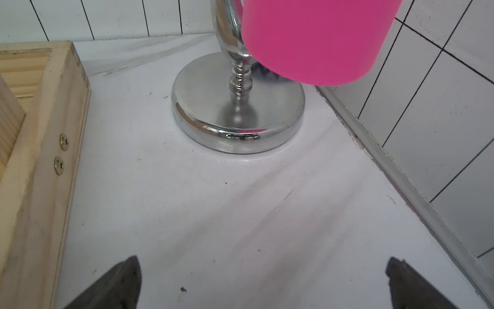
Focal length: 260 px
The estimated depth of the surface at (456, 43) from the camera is 0.241 m.
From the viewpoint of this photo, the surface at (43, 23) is 0.348 m away.
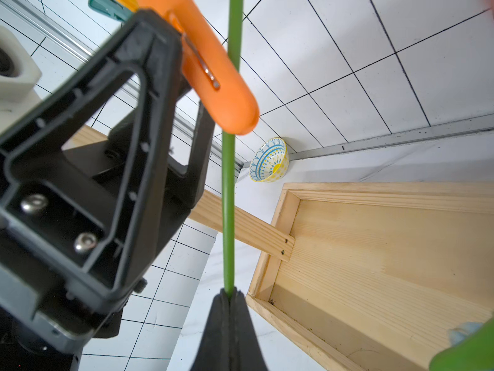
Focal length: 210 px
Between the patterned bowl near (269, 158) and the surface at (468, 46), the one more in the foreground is the surface at (468, 46).
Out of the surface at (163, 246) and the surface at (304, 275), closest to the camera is the surface at (163, 246).
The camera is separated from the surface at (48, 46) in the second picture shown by 0.473 m.
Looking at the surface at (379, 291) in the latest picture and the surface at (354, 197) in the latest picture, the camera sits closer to the surface at (379, 291) in the latest picture.
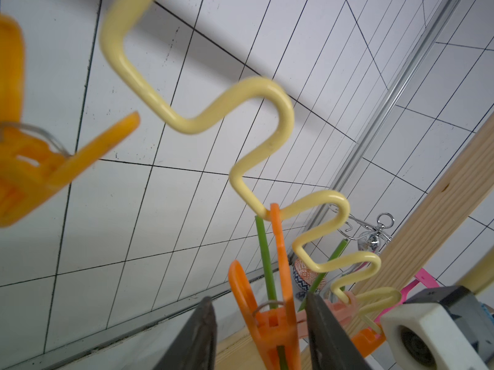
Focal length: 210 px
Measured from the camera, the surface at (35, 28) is 0.162 m away.
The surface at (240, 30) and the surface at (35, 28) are 0.187 m apart.
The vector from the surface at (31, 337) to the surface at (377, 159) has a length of 0.802 m.
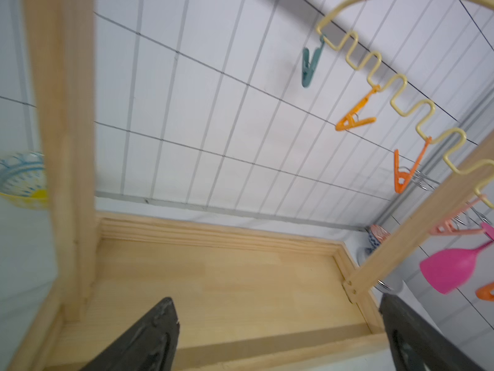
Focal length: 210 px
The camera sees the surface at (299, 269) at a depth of 0.475 m.
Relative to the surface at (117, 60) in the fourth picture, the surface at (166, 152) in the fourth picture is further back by 0.089 m.
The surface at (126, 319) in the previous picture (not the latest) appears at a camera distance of 0.384 m.
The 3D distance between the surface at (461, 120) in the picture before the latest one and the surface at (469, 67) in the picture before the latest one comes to 0.120 m.
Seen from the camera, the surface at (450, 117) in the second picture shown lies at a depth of 0.335 m.
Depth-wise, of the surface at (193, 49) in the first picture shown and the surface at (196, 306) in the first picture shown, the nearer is the surface at (196, 306) in the first picture shown.
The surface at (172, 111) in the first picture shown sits 0.284 m from the camera.
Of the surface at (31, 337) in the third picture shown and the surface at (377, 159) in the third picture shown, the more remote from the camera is the surface at (377, 159) in the third picture shown.
